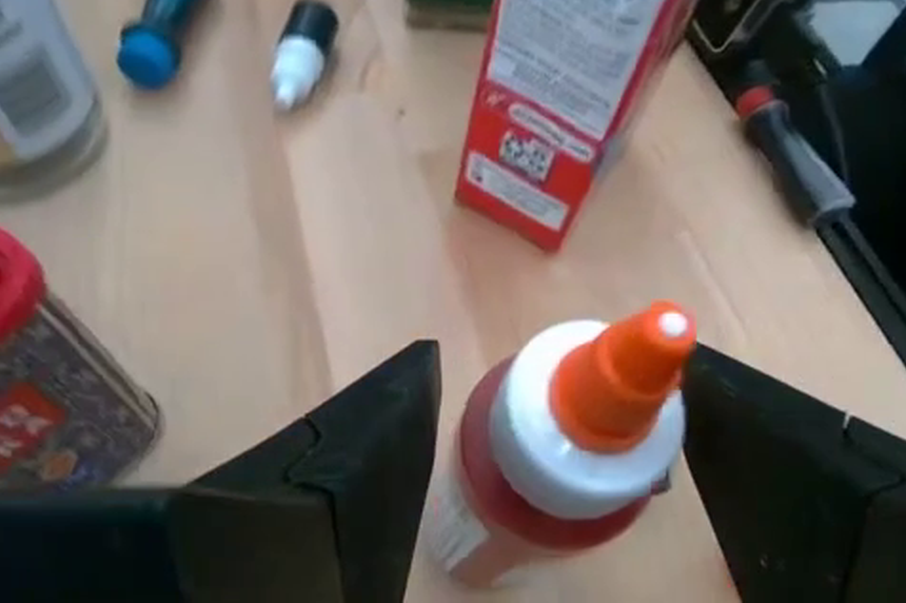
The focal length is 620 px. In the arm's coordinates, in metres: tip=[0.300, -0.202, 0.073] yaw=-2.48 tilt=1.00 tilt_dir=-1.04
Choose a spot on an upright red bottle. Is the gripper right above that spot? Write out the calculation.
Upright red bottle: pixel (552, 432)
Going straight down, the gripper lands at: (560, 373)
Error right in the picture ≈ -0.006 m
Error up in the picture ≈ -0.017 m
Picture right, in the arm's axes = (cos(yaw), sin(yaw)) = (cos(-2.48), sin(-2.48)) = (-0.789, -0.614)
Picture up, in the arm's axes = (-sin(yaw), cos(yaw)) = (0.614, -0.789)
Move = error right · picture right + error up · picture up = -0.006 · (-0.789, -0.614) + (-0.017) · (0.614, -0.789) = (-0.006, 0.017) m
Target = tip + move = (0.300, -0.202) + (-0.006, 0.017) = (0.294, -0.185) m
Distance to move = √((-0.006)² + 0.017²) = 0.018 m
Lined up (within 0.02 m)? 0.018 < 0.02, so yes
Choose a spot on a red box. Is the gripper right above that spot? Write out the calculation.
Red box: pixel (585, 58)
Going straight down, the gripper lands at: (560, 373)
Error right in the picture ≈ 0.008 m
Error up in the picture ≈ 0.080 m
Picture right, in the arm's axes = (cos(yaw), sin(yaw)) = (cos(-2.48), sin(-2.48)) = (-0.789, -0.614)
Picture up, in the arm's axes = (-sin(yaw), cos(yaw)) = (0.614, -0.789)
Move = error right · picture right + error up · picture up = 0.008 · (-0.789, -0.614) + 0.080 · (0.614, -0.789) = (0.043, -0.068) m
Target = tip + move = (0.300, -0.202) + (0.043, -0.068) = (0.343, -0.270) m
Distance to move = √(0.043² + (-0.068)²) = 0.080 m
Lined up (within 0.02 m)? 0.080 ≥ 0.02, so no
